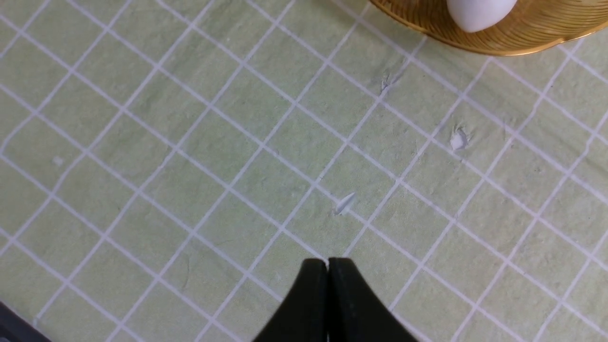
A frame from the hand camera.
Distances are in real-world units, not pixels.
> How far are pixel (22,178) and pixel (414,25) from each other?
Approx. 0.298 m.
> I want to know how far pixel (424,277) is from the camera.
Approx. 0.314 m.
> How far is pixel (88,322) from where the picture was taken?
Approx. 0.299 m.
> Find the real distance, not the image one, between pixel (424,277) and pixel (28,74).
Approx. 0.324 m.
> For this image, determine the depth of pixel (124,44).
Approx. 0.319 m.
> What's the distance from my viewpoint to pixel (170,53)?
Approx. 0.319 m.
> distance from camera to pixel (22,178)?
Approx. 0.307 m.
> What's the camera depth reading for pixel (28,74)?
Approx. 0.315 m.
